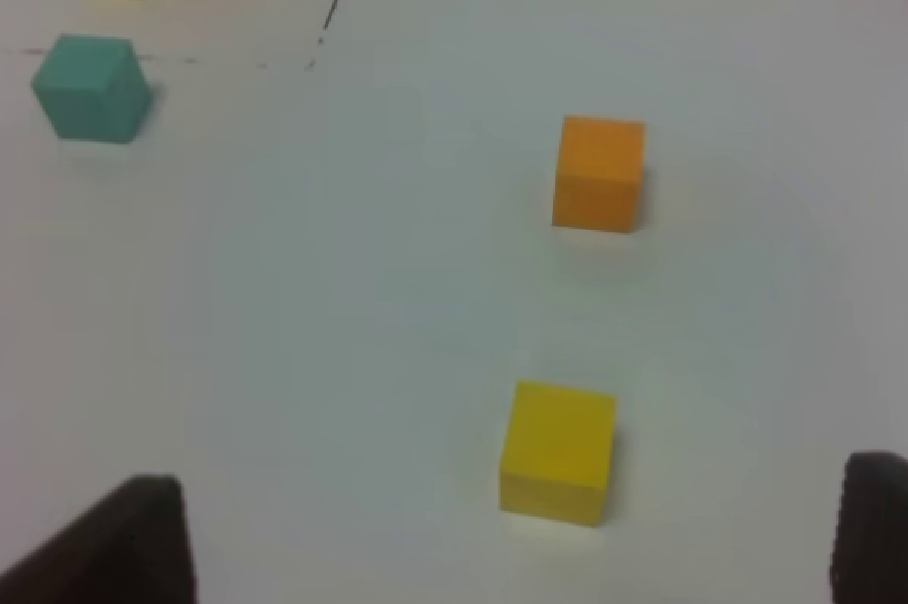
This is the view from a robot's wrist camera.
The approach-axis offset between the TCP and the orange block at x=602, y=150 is 13.2 inches.
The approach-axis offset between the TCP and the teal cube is 15.4 inches.
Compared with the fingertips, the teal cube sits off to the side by 7.6 inches left.
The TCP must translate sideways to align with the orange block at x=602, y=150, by 2.8 inches right.
